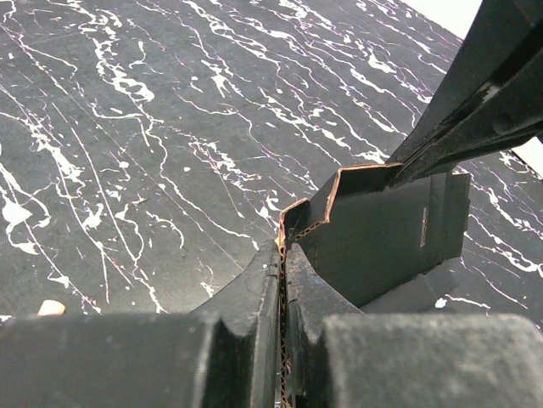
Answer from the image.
Operator: is point (247, 36) more distant from the lens than point (500, 114)
Robot: yes
Operator: distance point (327, 227) and point (120, 138)
Robot: Looks like 21 centimetres.
Operator: What distance separates point (120, 138) from the camera?
Robot: Depth: 31 centimetres.
Operator: Would you say point (388, 61) lies more than 100 centimetres from where the camera is?
Robot: no
Operator: Which is more close to camera, point (405, 241) or point (327, 227)?
Robot: Point (327, 227) is in front.
